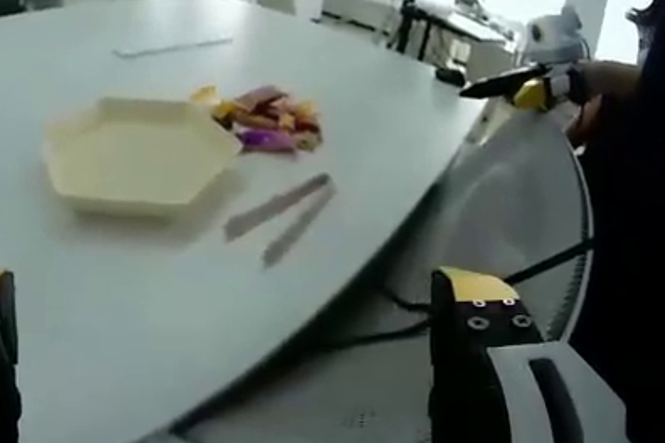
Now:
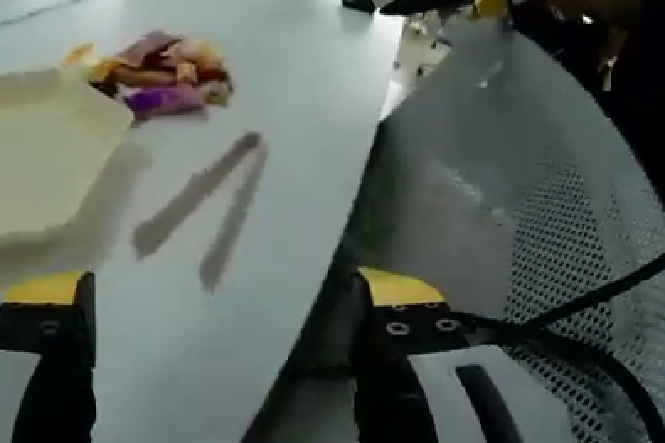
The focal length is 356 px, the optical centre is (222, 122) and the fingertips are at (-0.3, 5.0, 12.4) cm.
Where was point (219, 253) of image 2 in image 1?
[279, 249]
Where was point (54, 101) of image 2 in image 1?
[184, 126]
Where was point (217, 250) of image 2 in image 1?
[278, 247]
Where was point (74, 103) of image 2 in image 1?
[199, 130]
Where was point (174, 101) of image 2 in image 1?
[273, 143]
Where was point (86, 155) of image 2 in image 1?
[205, 165]
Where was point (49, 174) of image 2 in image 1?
[174, 175]
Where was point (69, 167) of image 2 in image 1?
[189, 174]
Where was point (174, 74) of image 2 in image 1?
[277, 121]
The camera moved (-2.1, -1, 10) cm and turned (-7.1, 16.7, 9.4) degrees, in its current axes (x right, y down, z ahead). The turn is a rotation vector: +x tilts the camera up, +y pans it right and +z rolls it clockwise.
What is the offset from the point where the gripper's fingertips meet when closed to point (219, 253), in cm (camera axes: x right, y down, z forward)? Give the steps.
Match in image 1: (279, 249)
Lens distortion: small
Without the rotation = (279, 249) rotated by (7.1, -16.7, -9.4) degrees = (190, 198)
Disparity in y = 198 - 253 = -55 px
Pixels from centre = 198 - 122 = 76 px
Depth = (focal length * move down - pixels from centre * move ahead) / disparity = (356 * (-1) - 76 * 10) / (-55) = (-356 - 760) / (-55) = -1116 / (-55) = 20.3 cm
Right of the camera ≈ -0.1 cm
Down from the camera ≈ 7.8 cm
From the fingertips = (right, down, depth) - fingertips = (-0.1, 7.8, 20.3) - (-0.3, 5.0, 12.4) = (0.2, 2.8, 7.9) cm
Between the fingers? no
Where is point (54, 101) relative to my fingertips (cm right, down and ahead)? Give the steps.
Match in image 1: (184, 126)
Lens distortion: too large to triangulate
Depth ≈ 30.1 cm
Right of the camera ≈ -15.4 cm
Down from the camera ≈ -1.9 cm
From the fingertips = (right, down, depth) - fingertips = (-15.4, -1.9, 30.1) - (-0.3, 5.0, 12.4) = (-15.1, -6.9, 17.7) cm
Between the fingers? no
